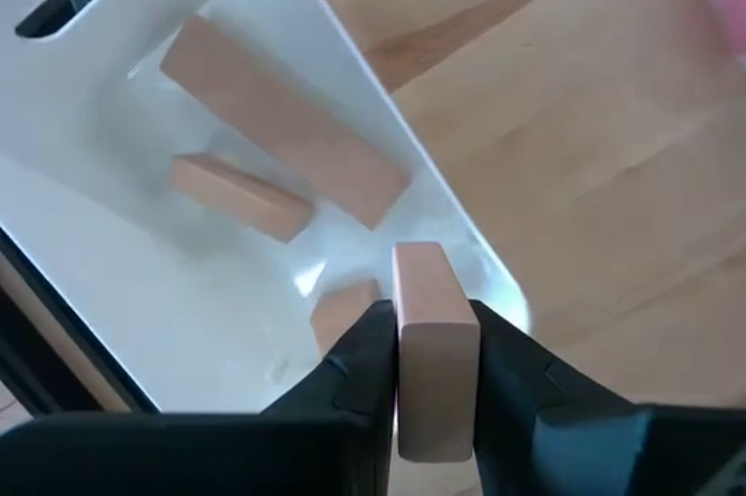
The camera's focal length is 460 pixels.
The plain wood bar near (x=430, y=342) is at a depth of 3.1 in.
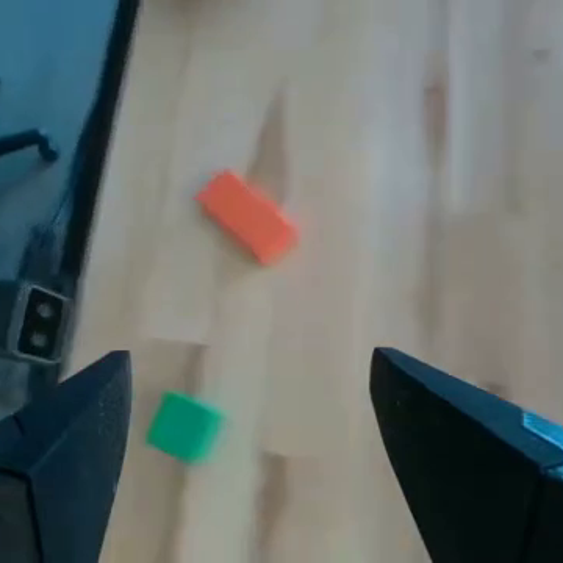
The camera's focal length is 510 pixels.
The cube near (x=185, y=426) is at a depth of 10.7 in.
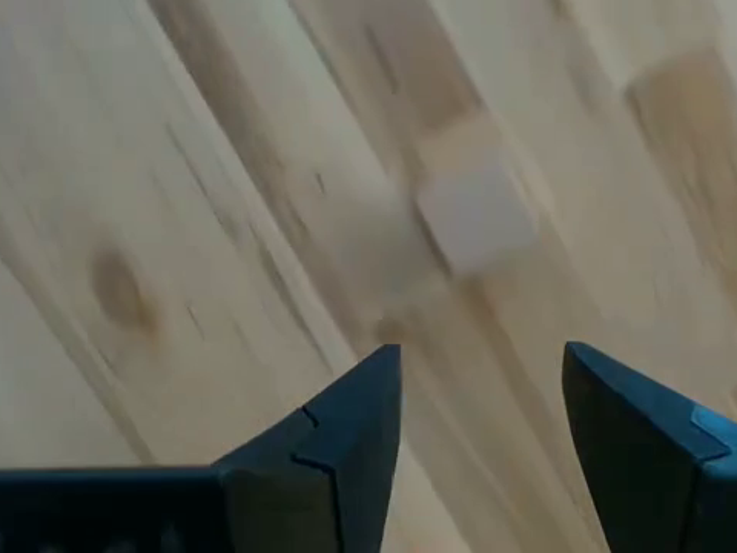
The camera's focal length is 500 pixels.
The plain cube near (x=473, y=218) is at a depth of 7.3 in.
